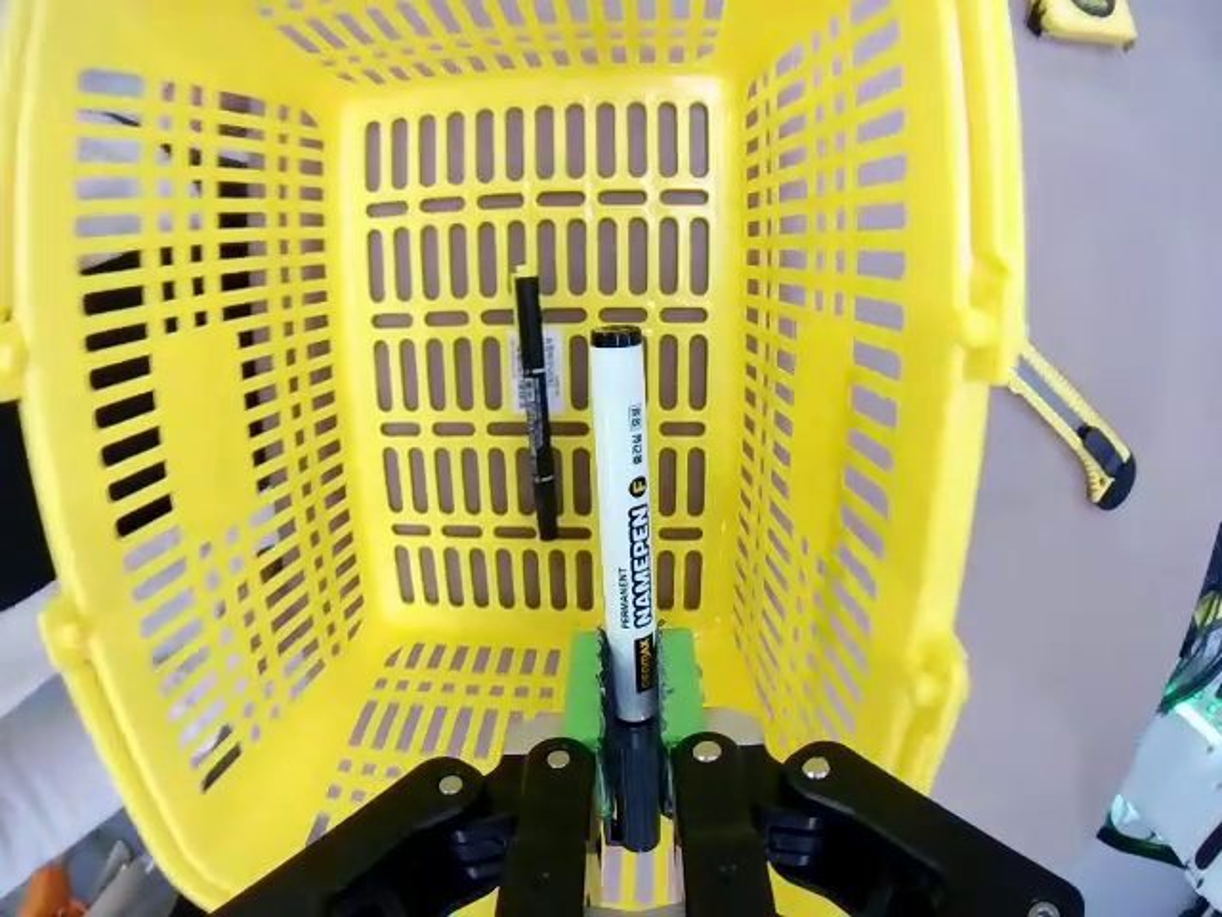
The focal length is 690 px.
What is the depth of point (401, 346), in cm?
32.2
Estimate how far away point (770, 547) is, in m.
0.27
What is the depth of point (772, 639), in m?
0.27
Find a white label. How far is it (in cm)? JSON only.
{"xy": [554, 342], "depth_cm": 31.5}
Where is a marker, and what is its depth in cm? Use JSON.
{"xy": [524, 285], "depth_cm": 29.5}
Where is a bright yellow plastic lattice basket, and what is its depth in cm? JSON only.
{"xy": [273, 201], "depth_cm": 25.0}
